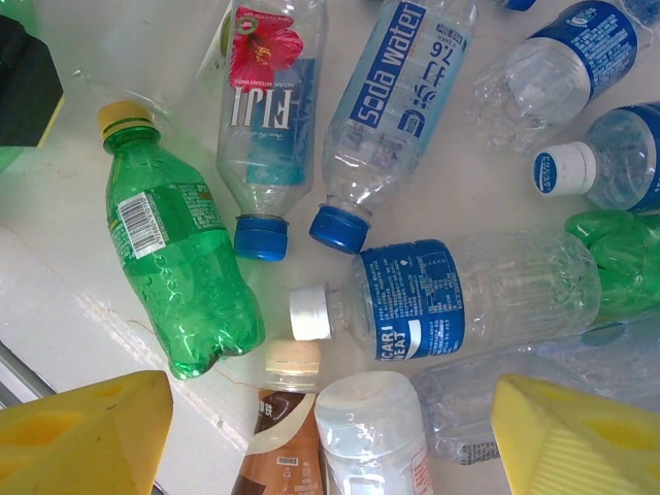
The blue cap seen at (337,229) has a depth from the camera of 22.7 cm.
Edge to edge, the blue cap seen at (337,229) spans 3.0 cm.
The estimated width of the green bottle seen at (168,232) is 5.5 cm.
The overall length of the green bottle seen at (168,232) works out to 15.6 cm.
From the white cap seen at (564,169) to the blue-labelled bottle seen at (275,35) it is 17.9 cm.
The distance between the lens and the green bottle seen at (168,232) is 20.6 cm.
